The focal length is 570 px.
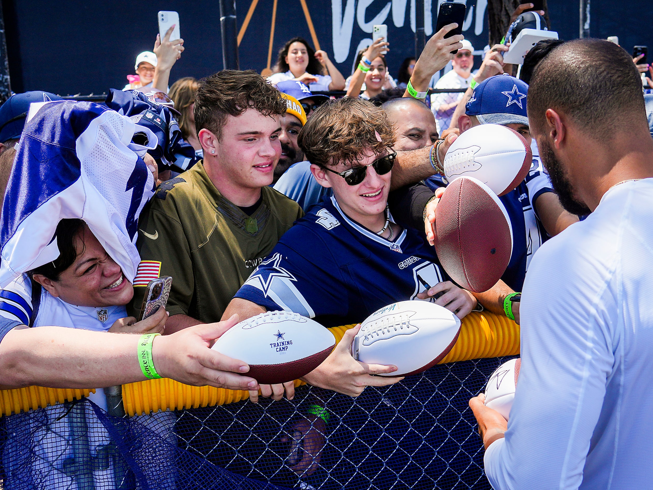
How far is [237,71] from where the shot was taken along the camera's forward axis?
10.2 ft

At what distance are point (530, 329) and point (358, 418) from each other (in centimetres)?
103

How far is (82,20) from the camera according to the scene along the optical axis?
1010cm

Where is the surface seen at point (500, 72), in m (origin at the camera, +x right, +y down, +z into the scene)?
(1.57, -1.55, 5.12)

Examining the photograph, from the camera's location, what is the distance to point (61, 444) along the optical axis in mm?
1848

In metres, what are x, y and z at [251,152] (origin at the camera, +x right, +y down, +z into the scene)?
(-0.39, -0.47, 2.95)

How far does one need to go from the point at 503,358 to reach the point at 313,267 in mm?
892

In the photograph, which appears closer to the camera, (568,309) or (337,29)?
(568,309)

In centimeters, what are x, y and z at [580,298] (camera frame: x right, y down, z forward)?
(56, 12, 125)

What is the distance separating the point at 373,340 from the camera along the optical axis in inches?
76.3

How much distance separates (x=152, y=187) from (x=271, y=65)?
8.58 metres

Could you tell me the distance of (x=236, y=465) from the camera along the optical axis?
211 cm

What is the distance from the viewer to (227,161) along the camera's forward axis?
295cm

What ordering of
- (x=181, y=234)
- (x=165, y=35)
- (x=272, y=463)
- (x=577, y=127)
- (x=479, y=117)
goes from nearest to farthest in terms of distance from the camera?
(x=577, y=127) → (x=272, y=463) → (x=181, y=234) → (x=479, y=117) → (x=165, y=35)

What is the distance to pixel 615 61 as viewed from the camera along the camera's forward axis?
1.61 meters

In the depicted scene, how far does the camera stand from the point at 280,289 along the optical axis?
239cm

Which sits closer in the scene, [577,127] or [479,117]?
[577,127]

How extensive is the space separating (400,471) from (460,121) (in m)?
2.31

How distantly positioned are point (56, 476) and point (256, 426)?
2.13ft

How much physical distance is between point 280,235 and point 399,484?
4.41 feet

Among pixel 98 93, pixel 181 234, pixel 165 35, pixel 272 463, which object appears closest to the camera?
pixel 272 463

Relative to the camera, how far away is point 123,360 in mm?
1653

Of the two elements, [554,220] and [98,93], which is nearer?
[554,220]
